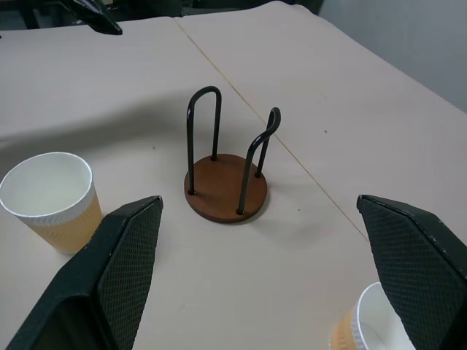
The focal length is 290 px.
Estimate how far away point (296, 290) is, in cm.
29.7
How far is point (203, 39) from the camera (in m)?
0.64
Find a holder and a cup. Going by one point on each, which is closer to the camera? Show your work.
Holder: at (222, 197), depth ≈ 35.2 cm
Cup: at (47, 191), depth ≈ 28.9 cm
Comparison: 28.9 < 35.2
Closer: cup
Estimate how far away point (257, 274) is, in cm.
30.3
